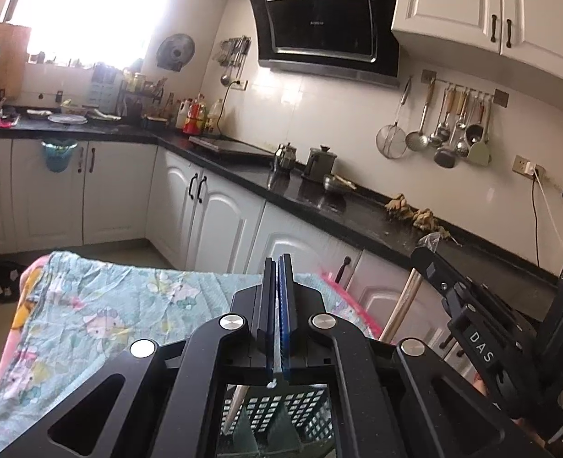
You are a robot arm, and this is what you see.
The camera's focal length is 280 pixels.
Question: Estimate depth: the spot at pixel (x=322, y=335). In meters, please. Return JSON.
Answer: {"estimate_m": 0.078}

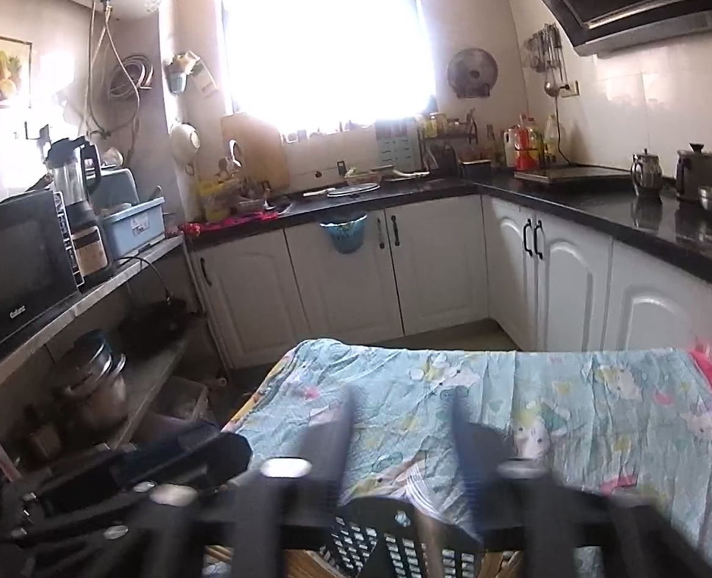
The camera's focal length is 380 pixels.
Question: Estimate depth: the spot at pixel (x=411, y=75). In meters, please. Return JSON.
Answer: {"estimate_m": 1.813}

